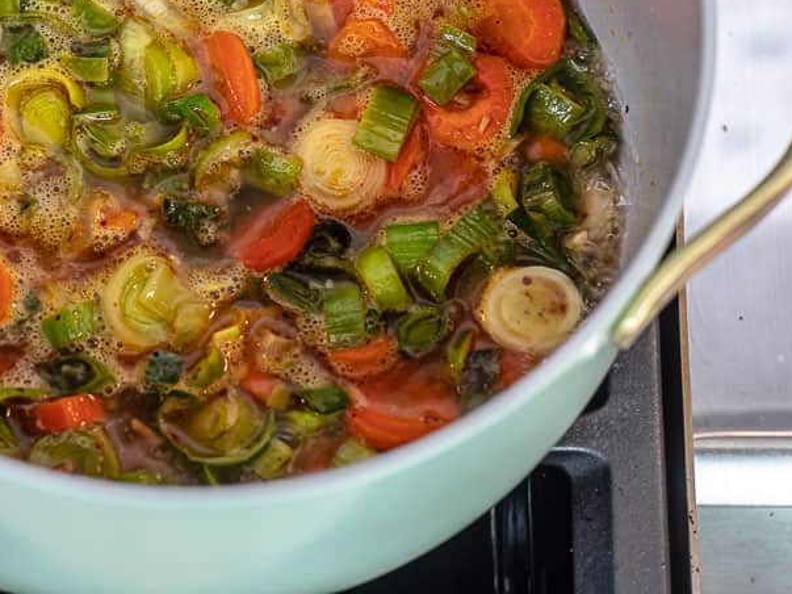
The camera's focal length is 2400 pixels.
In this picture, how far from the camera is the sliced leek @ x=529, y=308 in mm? 624 mm
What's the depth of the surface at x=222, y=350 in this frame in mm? 619 mm
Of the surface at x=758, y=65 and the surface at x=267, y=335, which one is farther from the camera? the surface at x=758, y=65
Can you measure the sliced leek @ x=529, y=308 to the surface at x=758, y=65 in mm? 193 mm
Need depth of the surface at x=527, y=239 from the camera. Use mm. 636 mm
